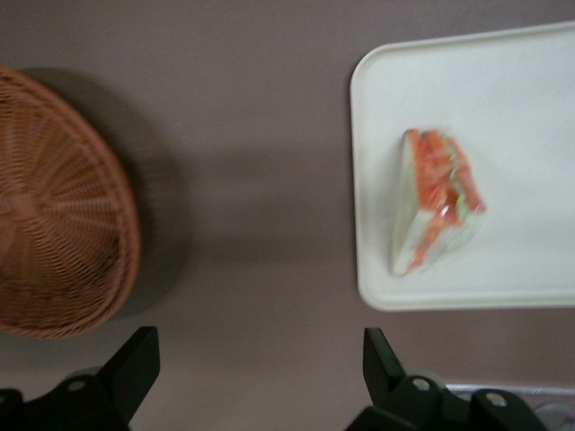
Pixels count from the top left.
Which sits closer to the camera, the spot at (131, 352) or the spot at (179, 132), in this frame?

spot at (131, 352)

Which sits closer to the camera, the spot at (468, 395) or the spot at (13, 136), in this frame?

spot at (13, 136)

Which sits closer to the camera, the spot at (329, 253) or the spot at (66, 351), in this frame?

spot at (329, 253)

how far the spot at (179, 132) from the spot at (379, 224)
[inches] Leave out the unit.

8.9

